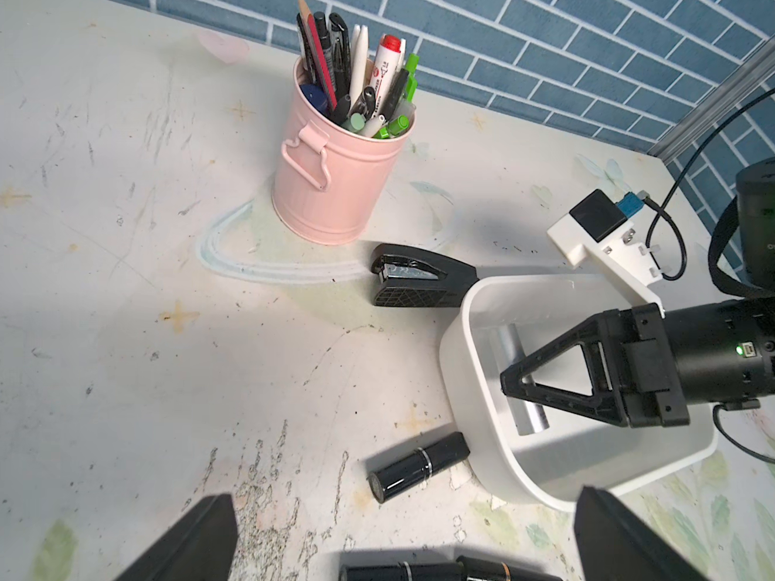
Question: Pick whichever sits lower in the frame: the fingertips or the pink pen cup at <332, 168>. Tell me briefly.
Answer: The fingertips are lower in the frame.

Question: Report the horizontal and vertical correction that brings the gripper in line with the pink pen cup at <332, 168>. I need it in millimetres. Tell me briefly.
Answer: Needs 52mm left and 23mm up to point at the pink pen cup at <332, 168>.

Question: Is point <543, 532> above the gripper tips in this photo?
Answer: No.

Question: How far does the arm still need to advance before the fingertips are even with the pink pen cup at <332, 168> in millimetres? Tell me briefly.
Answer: It's 227mm.

